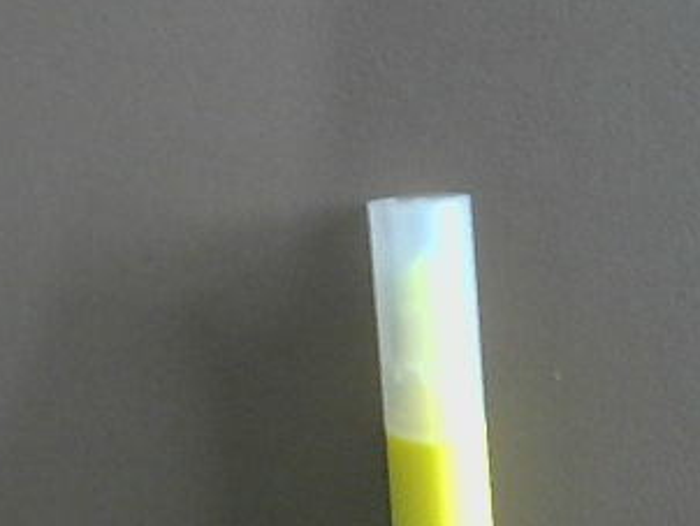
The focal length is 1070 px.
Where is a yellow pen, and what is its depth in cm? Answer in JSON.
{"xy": [420, 235], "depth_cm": 15.7}
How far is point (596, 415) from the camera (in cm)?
17.1
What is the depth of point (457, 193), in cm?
16.9
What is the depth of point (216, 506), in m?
0.17
